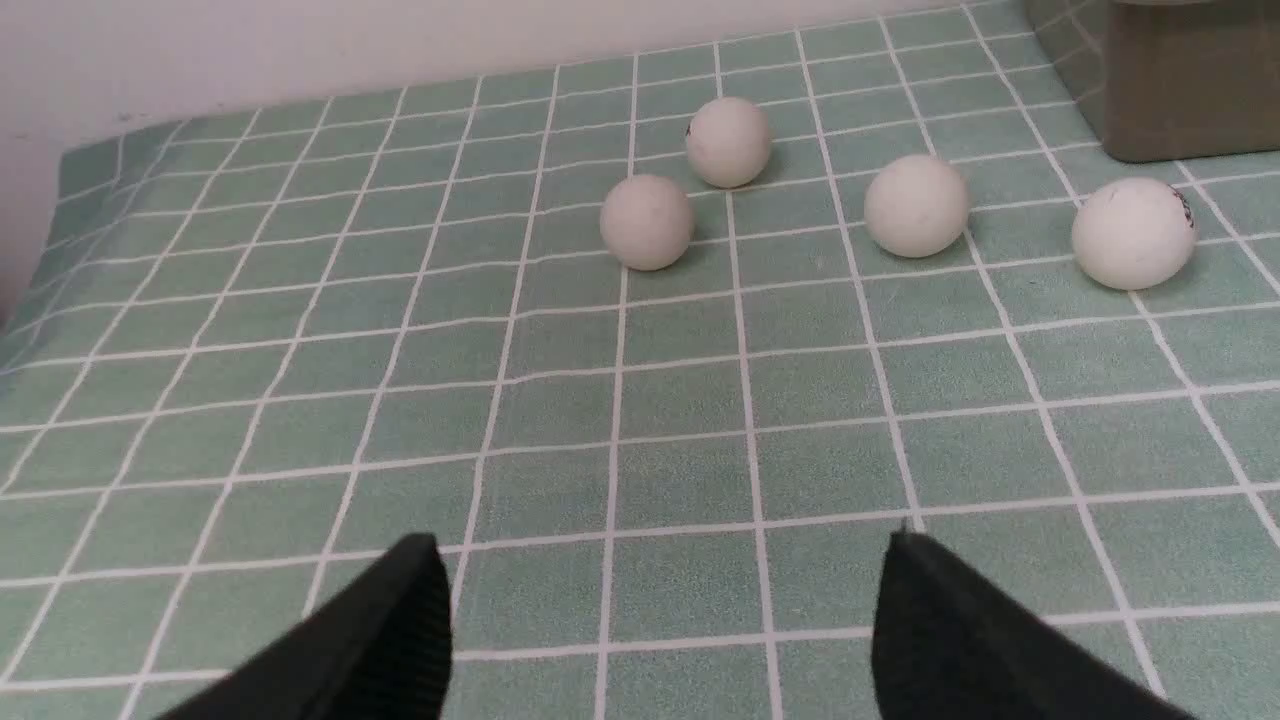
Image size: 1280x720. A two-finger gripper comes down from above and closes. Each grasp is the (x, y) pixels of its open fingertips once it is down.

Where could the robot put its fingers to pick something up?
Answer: [[583, 258], [721, 234]]

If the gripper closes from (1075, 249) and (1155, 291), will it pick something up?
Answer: No

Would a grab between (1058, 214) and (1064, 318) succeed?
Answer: No

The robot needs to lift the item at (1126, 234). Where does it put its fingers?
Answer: [[1003, 262], [1256, 271]]

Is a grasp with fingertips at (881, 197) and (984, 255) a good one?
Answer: Yes

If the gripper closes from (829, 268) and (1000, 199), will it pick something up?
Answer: Yes

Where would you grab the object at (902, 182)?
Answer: [[837, 231], [996, 234]]

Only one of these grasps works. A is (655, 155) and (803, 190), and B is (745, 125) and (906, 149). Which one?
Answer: A

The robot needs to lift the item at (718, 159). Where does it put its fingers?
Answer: [[666, 173], [796, 158]]

